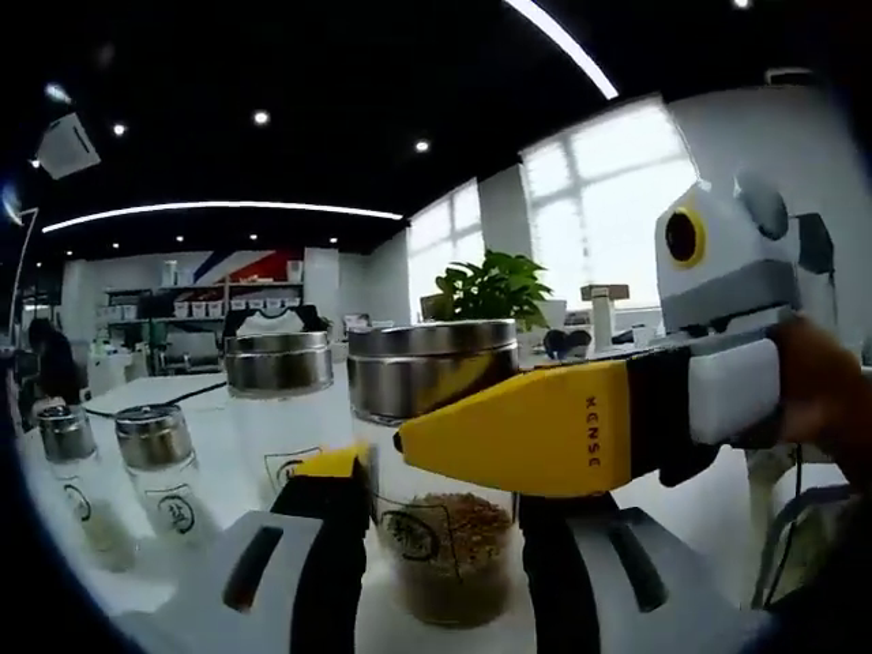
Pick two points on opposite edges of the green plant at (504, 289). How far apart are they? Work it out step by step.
Real size ~ 38.1 cm
Edge pixels: (436, 282), (545, 294)
Apparent size = sqrt((545 - 436)**2 + (294 - 282)**2) = 110 px
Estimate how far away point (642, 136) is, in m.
1.559
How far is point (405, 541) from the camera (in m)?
0.072
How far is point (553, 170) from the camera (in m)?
2.332
